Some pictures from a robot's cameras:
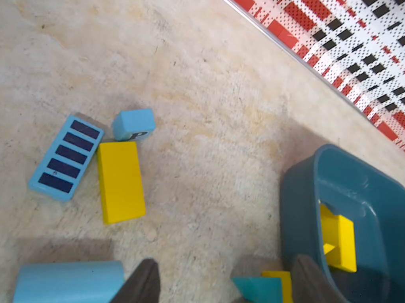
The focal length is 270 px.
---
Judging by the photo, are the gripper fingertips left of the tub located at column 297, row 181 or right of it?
Left
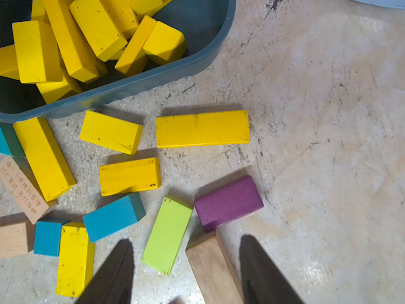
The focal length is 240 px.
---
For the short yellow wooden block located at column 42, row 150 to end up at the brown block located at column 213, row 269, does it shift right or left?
Right
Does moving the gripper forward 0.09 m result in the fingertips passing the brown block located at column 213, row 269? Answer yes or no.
Yes
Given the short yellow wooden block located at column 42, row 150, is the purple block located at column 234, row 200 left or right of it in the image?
Right
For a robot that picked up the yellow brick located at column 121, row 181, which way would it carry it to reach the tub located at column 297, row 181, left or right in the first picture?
Right
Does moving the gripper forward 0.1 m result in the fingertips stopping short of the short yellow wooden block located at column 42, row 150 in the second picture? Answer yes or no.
Yes
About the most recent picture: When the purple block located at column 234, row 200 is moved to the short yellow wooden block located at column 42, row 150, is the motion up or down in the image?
Up
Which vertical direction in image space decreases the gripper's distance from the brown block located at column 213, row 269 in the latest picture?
Down
